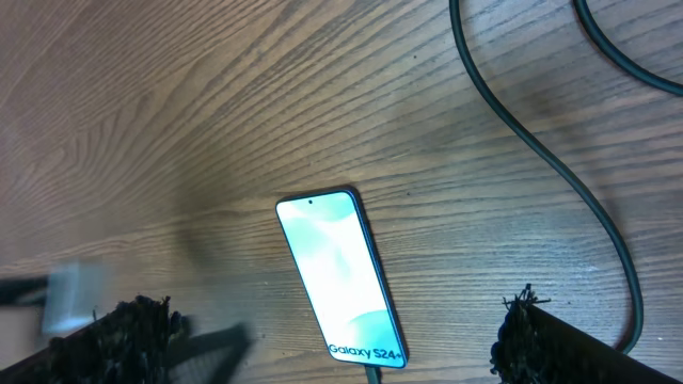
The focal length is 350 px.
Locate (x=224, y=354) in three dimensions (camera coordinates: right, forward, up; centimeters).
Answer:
(-7.6, 22.9, -11.0)

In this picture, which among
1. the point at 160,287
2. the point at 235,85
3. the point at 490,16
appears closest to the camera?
the point at 490,16

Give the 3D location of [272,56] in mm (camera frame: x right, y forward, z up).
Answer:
(-47, 246, 96)

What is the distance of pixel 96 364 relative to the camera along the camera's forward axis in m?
0.067

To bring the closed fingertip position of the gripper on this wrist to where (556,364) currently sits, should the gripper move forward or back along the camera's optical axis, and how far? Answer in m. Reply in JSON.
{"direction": "back", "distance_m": 0.021}

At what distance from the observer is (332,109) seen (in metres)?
0.240

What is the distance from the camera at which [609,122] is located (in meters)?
0.174

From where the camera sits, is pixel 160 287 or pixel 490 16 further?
pixel 160 287

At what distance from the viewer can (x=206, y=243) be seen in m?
0.353

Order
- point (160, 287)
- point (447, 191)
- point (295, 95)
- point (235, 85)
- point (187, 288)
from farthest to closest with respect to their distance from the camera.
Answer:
point (160, 287) > point (187, 288) > point (235, 85) > point (295, 95) > point (447, 191)

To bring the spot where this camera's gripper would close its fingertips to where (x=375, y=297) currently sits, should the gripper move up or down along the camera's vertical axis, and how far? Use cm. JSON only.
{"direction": "down", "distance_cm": 4.8}

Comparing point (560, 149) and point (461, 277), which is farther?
point (461, 277)

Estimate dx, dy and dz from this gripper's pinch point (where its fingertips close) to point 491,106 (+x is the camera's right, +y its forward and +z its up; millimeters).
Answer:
(86, 98, 82)

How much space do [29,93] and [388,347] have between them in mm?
492

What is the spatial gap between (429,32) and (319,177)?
124 millimetres

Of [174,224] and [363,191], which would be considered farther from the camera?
[174,224]

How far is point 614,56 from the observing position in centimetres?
16.0

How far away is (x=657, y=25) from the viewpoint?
0.155 meters

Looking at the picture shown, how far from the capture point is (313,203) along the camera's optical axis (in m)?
0.264

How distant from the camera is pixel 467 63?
0.624 feet

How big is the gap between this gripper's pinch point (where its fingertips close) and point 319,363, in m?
0.279

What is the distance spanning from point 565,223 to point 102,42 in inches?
15.87

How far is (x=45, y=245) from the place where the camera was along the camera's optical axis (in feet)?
1.766

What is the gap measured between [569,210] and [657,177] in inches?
1.63

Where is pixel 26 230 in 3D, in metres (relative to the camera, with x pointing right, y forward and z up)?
(-0.502, 0.551, -0.065)

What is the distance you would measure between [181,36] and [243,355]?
0.818 feet

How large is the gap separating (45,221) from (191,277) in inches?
11.85
